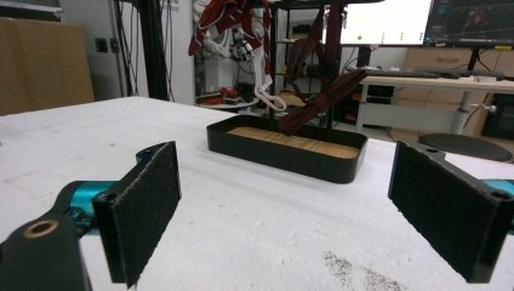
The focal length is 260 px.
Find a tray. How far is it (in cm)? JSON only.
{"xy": [285, 153], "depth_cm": 29.6}
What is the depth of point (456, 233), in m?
0.068
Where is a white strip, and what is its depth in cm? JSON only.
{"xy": [258, 74], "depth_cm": 35.2}
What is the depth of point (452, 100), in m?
1.889
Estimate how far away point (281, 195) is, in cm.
24.9
